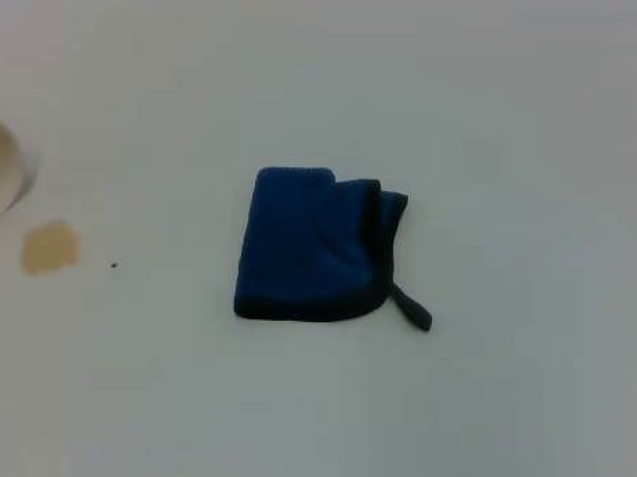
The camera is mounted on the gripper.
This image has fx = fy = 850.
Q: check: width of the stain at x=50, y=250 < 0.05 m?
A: yes
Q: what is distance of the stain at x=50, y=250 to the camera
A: 23.6 in
